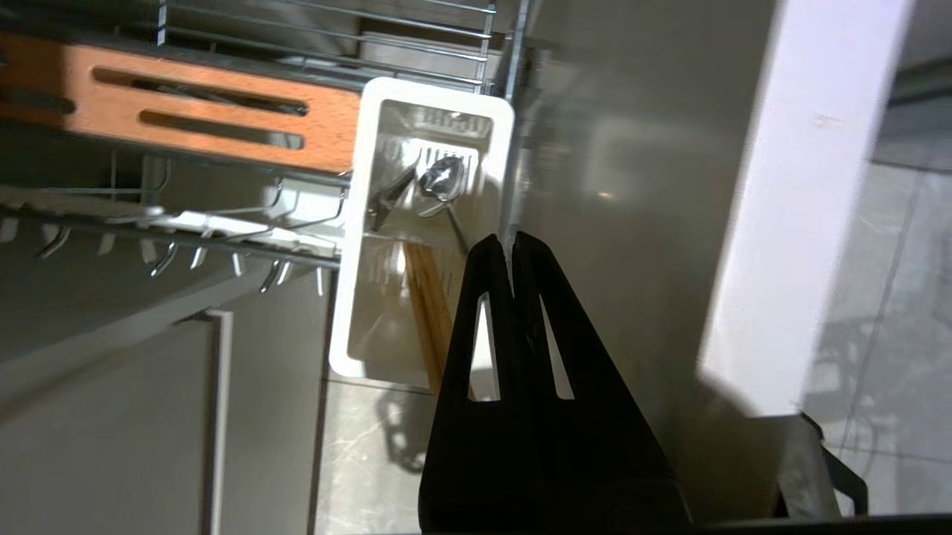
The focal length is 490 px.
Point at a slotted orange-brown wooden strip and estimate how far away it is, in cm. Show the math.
Position in the image: (185, 115)
Opposite edges: (168, 147), (181, 62)
Size in the image = √((181 − 168)² + (147 − 62)²) = 86 px
Real size ≈ 5.0 cm
Distance = focal length × real size / size in the image = 490 × 5.0 / 86 = 28.5 cm
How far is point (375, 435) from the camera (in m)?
0.889
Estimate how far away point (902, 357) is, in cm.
84.8
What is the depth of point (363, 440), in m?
0.891
